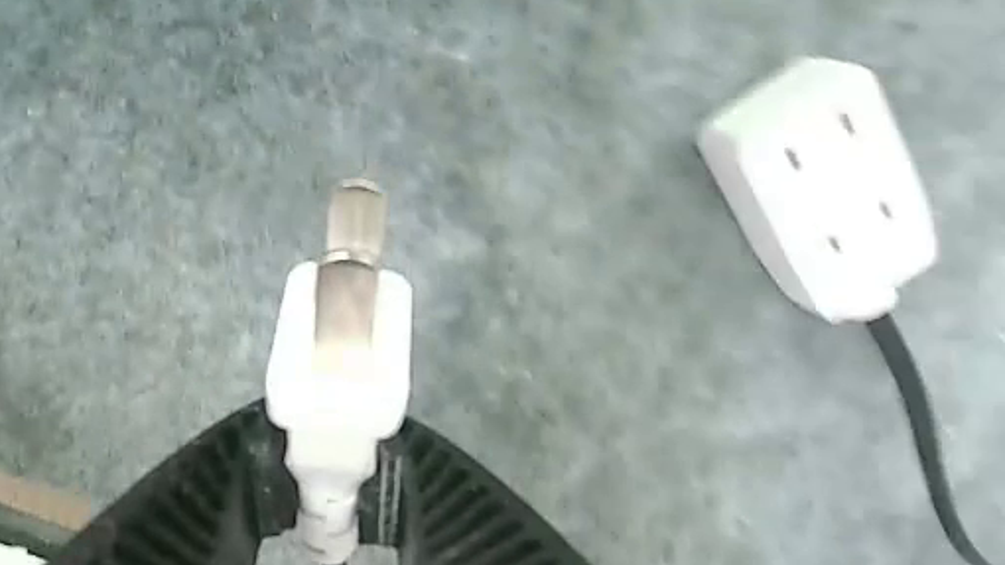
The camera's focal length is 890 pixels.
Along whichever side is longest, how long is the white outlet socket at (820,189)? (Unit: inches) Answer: Maybe 2.3 in.
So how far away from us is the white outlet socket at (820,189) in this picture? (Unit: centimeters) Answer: 17.7 cm or so.
